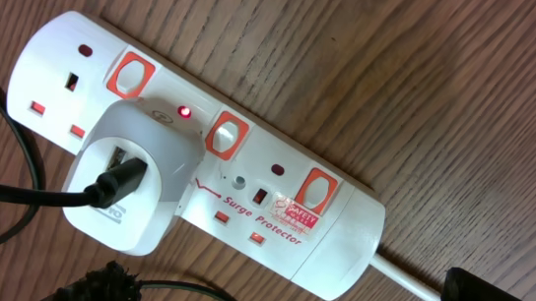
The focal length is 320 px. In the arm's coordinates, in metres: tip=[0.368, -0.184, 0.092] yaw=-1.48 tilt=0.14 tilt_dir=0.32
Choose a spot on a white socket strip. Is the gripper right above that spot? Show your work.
White socket strip: at (270, 200)
Going straight down, the gripper lands at: (294, 192)
Offset right in the image ≈ -0.012 m
Offset up in the image ≈ -0.004 m
Image right, in the arm's axes = (cos(yaw), sin(yaw)) = (cos(-1.48), sin(-1.48)) = (0.091, -0.996)
Image up, in the arm's axes = (-sin(yaw), cos(yaw)) = (0.996, 0.091)
Move = offset right · image right + offset up · image up = -0.012 · (0.091, -0.996) + (-0.004) · (0.996, 0.091) = (-0.005, 0.012) m
Target = tip + move = (0.368, -0.184) + (-0.005, 0.012) = (0.363, -0.172) m
Distance to move = √((-0.005)² + 0.012²) = 0.013 m
Lined up (within 0.02 m)? 0.013 < 0.02, so yes
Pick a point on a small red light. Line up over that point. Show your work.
Small red light: at (183, 109)
Going straight down, the gripper lands at: (294, 192)
Offset right in the image ≈ -0.054 m
Offset up in the image ≈ 0.042 m
Image right, in the arm's axes = (cos(yaw), sin(yaw)) = (cos(-1.48), sin(-1.48)) = (0.091, -0.996)
Image up, in the arm's axes = (-sin(yaw), cos(yaw)) = (0.996, 0.091)
Move = offset right · image right + offset up · image up = -0.054 · (0.091, -0.996) + 0.042 · (0.996, 0.091) = (0.037, 0.058) m
Target = tip + move = (0.368, -0.184) + (0.037, 0.058) = (0.405, -0.126) m
Distance to move = √(0.037² + 0.058²) = 0.069 m
Lined up already (within 0.02 m)? 0.069 ≥ 0.02, so no
